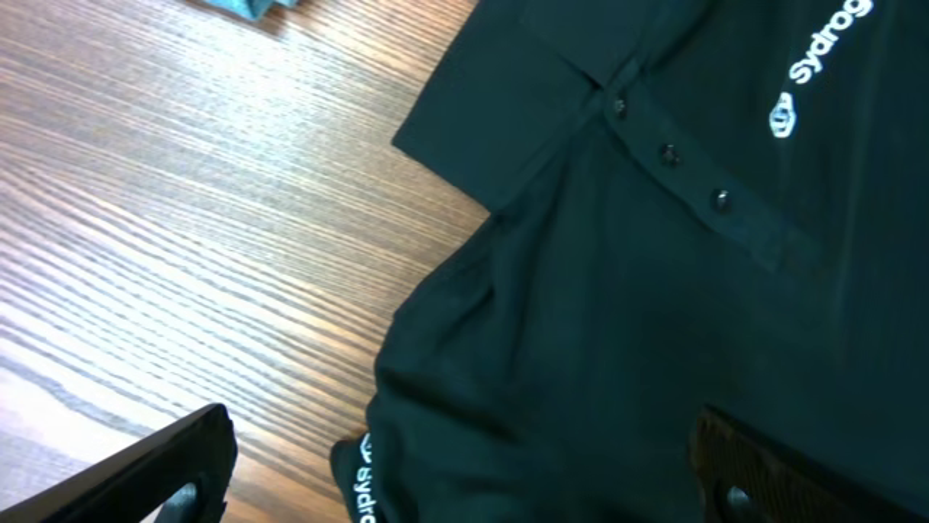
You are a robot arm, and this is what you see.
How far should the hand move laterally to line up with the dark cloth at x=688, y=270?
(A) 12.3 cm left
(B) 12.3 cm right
B
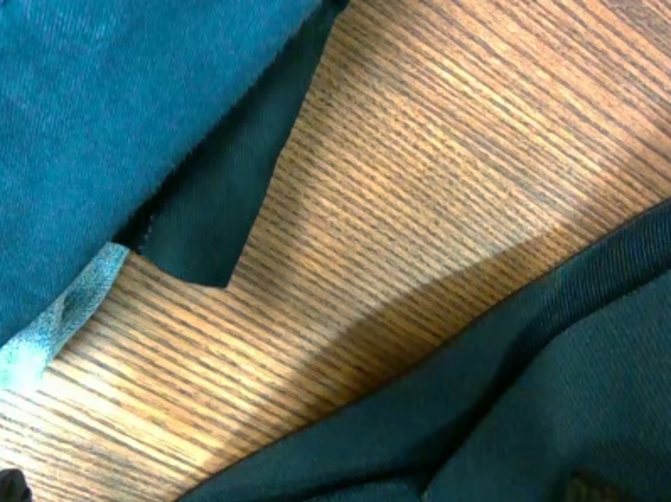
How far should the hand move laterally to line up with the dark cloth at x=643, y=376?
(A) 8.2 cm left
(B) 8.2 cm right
B
